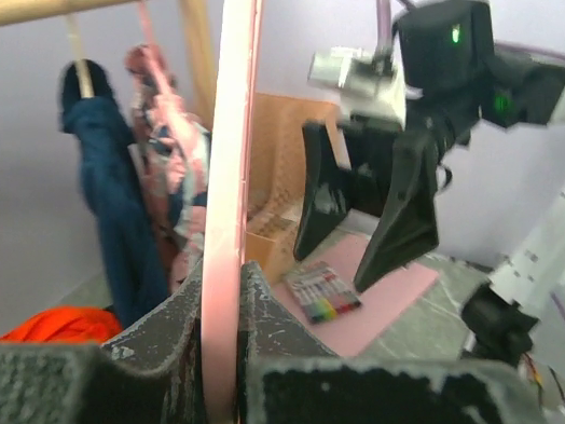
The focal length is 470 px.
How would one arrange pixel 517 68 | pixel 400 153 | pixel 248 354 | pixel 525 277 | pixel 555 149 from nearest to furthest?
pixel 248 354
pixel 400 153
pixel 517 68
pixel 525 277
pixel 555 149

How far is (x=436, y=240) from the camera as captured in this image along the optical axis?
1.252 ft

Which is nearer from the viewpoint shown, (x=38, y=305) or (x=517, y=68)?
(x=517, y=68)

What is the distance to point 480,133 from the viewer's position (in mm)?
846

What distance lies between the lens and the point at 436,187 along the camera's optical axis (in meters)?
0.35

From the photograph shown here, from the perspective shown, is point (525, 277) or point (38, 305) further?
point (38, 305)

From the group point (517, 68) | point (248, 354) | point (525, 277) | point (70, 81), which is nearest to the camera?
point (248, 354)

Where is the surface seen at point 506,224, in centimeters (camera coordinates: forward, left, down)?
(90.7, -42.2, 2.4)

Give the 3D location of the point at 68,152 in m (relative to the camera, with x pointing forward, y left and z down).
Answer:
(0.855, 0.406, -0.112)

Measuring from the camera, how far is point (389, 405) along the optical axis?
0.106 feet

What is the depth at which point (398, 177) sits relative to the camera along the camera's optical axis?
347 millimetres

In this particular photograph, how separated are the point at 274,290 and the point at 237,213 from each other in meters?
0.81

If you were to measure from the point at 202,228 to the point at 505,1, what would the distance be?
1.952 ft

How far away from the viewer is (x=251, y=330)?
0.09 meters

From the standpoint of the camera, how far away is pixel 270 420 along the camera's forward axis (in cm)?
3.2

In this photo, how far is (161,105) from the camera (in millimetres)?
496

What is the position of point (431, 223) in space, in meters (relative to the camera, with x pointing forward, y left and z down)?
(0.372, -0.116, 0.009)

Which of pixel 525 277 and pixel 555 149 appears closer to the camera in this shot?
pixel 525 277

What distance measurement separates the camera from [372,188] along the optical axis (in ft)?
1.34

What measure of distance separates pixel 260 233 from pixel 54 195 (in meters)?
0.41

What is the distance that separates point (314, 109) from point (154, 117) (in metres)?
0.53

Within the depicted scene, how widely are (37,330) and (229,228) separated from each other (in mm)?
741

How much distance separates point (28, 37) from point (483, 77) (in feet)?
2.32
